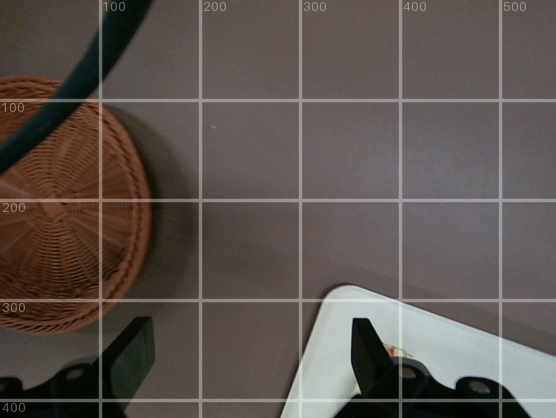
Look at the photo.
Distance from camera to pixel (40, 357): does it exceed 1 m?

Nope

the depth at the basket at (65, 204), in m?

0.412 m

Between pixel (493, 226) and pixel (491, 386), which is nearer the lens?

Pixel (491, 386)

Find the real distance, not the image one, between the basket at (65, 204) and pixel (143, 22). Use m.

0.240 m

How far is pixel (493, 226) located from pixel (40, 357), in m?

0.596 m

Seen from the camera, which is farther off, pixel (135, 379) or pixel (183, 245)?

Pixel (183, 245)

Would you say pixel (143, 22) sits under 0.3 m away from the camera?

Nope

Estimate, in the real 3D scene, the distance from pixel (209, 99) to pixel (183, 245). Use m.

0.178 m

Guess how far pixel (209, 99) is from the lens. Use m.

0.397 m

